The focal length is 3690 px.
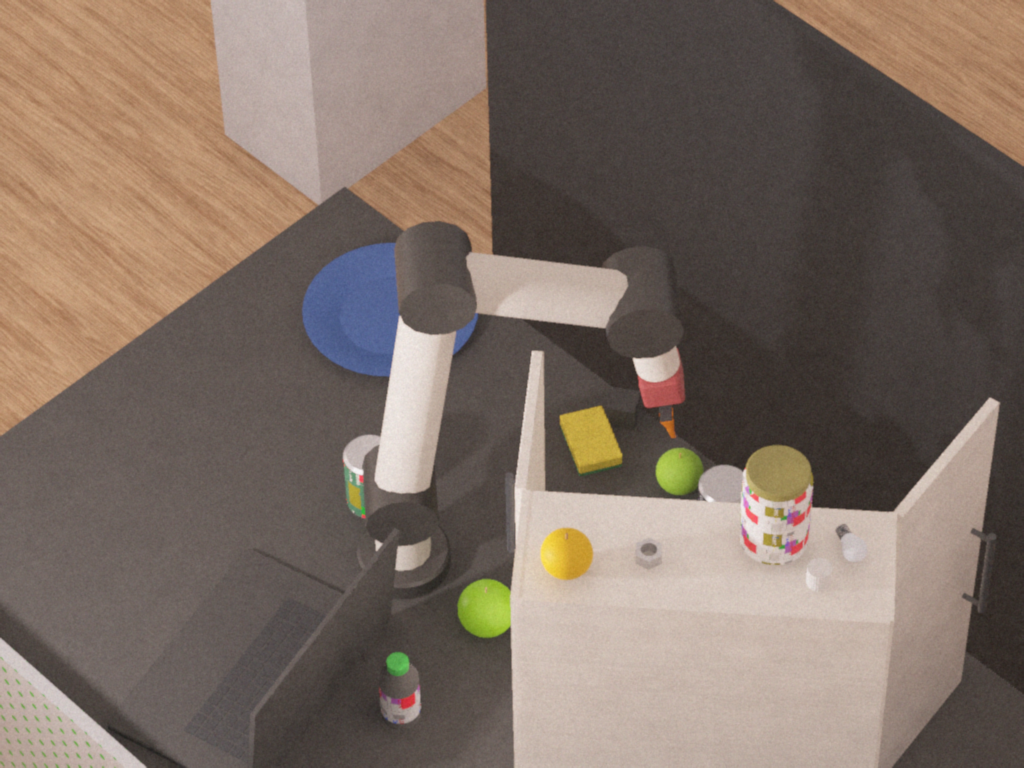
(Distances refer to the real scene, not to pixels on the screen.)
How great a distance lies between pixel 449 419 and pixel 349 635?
19.74 inches

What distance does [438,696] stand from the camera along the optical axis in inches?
201.79

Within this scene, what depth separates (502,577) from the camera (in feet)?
17.241

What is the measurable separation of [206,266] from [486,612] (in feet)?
5.055

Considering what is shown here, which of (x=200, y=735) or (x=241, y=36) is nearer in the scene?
(x=200, y=735)

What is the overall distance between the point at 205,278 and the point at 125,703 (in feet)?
4.926

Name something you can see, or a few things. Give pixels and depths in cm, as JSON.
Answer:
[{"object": "sponge", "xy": [591, 441], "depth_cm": 537.8}, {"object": "jar", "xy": [776, 505], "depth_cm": 440.2}]

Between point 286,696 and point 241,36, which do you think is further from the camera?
point 241,36

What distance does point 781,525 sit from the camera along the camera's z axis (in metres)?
4.428

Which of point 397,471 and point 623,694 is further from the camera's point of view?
point 397,471

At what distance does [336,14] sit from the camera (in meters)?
6.268

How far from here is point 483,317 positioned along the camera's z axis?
18.263 ft

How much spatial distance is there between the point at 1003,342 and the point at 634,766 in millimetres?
935

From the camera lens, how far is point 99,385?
5492 mm

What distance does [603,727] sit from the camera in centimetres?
466.3

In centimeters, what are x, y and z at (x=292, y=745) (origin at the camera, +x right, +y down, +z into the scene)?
(-30.1, 49.6, 506.5)

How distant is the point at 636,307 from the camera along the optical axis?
4.810m

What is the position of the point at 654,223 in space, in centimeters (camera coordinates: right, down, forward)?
(22.3, -25.1, 577.4)
